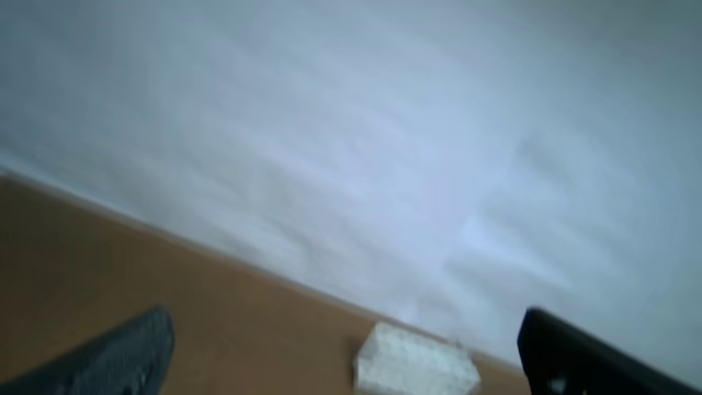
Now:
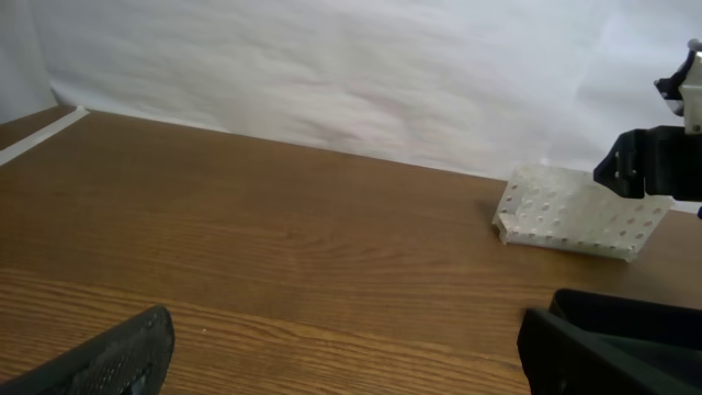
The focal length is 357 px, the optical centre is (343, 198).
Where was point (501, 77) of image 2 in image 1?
[387, 236]
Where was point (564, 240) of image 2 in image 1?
[401, 393]
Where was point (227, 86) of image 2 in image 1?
[155, 185]
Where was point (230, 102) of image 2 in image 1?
[154, 199]
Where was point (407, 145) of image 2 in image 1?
[304, 269]
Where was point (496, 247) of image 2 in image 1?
[349, 389]
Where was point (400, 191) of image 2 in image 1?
[285, 317]
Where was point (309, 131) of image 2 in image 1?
[222, 239]
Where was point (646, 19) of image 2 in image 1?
[490, 223]
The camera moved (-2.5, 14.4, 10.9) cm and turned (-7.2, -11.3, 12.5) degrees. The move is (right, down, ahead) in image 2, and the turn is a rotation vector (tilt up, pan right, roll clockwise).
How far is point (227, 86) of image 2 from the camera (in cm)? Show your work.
Match in image 1: (155, 185)
Lens distortion: small
Without the rotation = (155, 185) rotated by (7.2, 11.3, -12.5) degrees = (233, 174)
Shift in y = 174 - 86 = 88 px
Pixels from centre = 174 - 198 = -24 px
Depth = (focal length · move down - pixels from centre · move ahead) / shift = (357 · 14.4 - (-24) · 10.9) / 88 = (5140.8 - (-261.6)) / 88 = 5402.4 / 88 = 61.4 cm
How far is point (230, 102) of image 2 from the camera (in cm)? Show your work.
Match in image 1: (154, 199)
Lens distortion: small
Without the rotation = (154, 199) rotated by (7.2, 11.3, -12.5) degrees = (236, 186)
Shift in y = 186 - 102 = 84 px
Pixels from centre = 186 - 198 = -12 px
Depth = (focal length · move down - pixels from centre · move ahead) / shift = (357 · 14.4 - (-12) · 10.9) / 84 = (5140.8 - (-130.8)) / 84 = 5271.6 / 84 = 62.8 cm
